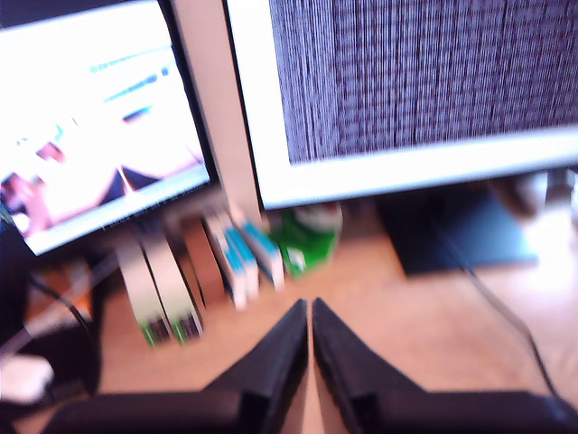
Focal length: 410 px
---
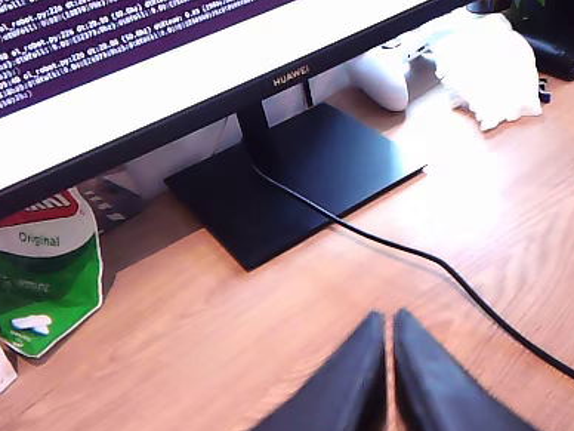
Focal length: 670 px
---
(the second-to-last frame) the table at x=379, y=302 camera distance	55.0cm
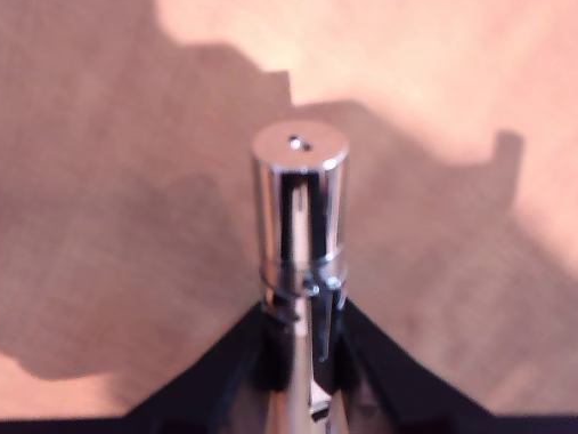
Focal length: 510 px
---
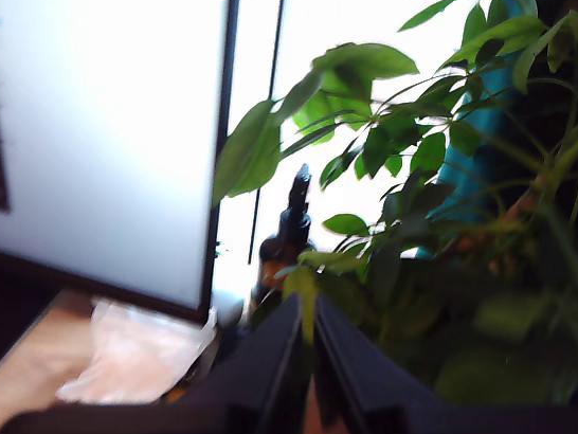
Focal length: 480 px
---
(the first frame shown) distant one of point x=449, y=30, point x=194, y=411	point x=449, y=30
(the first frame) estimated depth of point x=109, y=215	47.8cm
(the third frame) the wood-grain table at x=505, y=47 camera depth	12.8cm
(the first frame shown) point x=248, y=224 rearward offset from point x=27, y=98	25.3cm
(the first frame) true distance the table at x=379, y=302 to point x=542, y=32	36.2cm
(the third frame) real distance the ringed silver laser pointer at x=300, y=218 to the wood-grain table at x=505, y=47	7.7cm
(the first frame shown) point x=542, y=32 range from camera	43.3cm
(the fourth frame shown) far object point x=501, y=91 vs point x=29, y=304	point x=29, y=304
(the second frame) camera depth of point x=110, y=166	48.4cm
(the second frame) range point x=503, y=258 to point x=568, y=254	4.5cm
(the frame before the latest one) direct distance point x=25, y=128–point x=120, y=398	8.5cm
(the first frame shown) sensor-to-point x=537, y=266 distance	57.4cm
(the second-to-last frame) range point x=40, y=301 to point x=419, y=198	10.9cm
